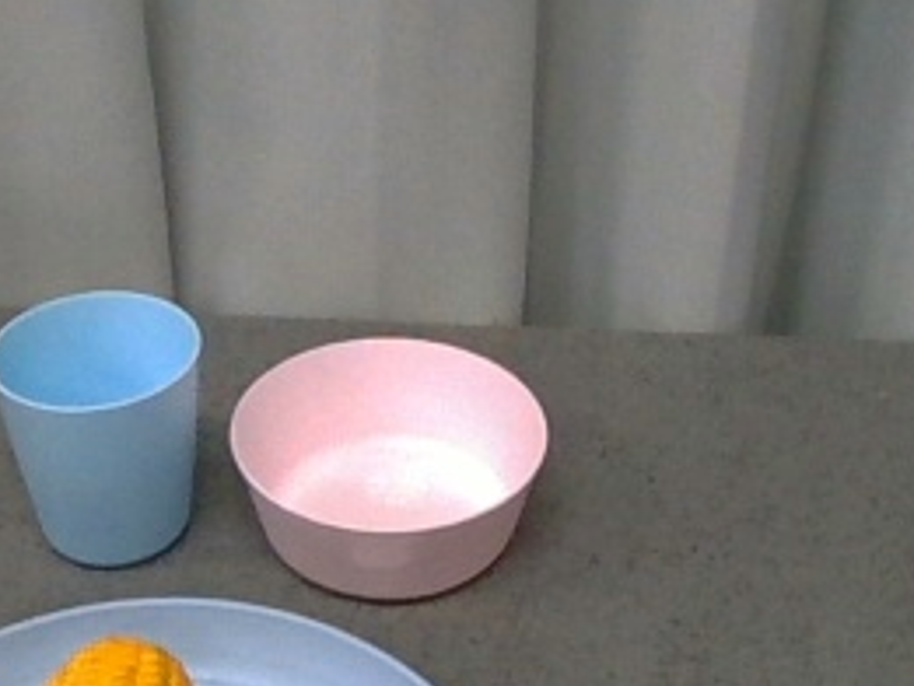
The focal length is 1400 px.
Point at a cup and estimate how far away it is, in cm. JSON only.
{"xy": [96, 425], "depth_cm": 48.5}
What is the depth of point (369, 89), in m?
0.622
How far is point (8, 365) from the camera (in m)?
0.520
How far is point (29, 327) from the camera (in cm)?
53.0
